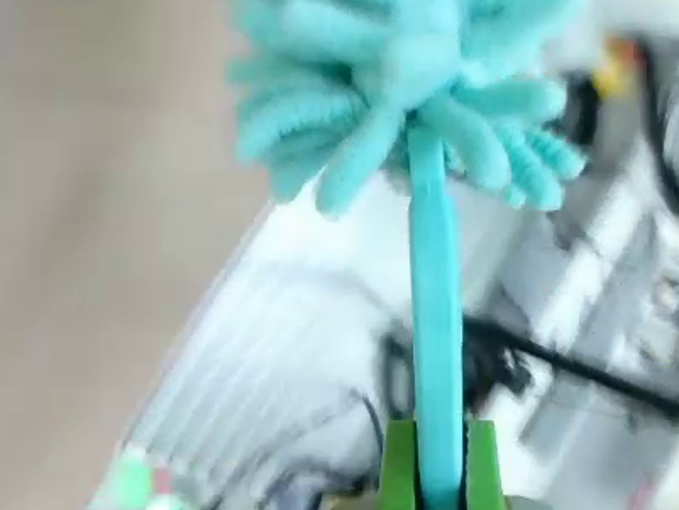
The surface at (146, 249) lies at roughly 364 millimetres from the camera.
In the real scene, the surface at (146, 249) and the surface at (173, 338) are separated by 65 millimetres, point to point.
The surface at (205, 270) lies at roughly 396 millimetres from the camera.
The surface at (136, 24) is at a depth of 316 millimetres.
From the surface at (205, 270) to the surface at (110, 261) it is 68 millimetres.
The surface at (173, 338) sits 393 millimetres from the camera.
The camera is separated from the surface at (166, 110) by 345 millimetres.
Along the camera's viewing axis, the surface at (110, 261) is 349 millimetres out.
